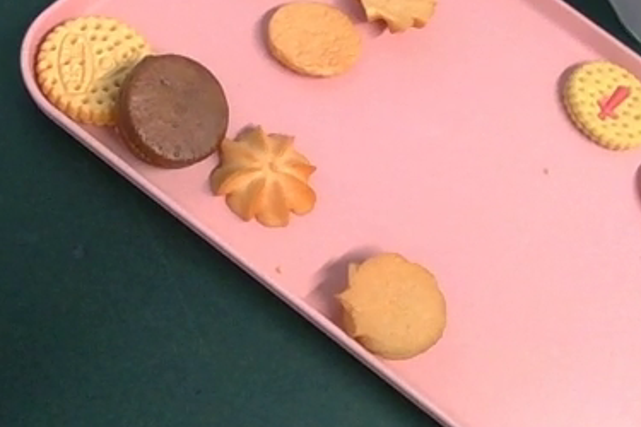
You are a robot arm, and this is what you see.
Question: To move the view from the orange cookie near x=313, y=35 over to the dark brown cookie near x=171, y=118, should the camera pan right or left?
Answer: left

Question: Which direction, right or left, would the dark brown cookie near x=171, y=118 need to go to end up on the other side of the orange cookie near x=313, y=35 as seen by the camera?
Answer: right

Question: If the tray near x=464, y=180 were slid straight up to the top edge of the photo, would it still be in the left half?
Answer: no

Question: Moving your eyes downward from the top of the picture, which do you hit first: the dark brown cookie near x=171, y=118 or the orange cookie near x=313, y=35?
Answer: the orange cookie

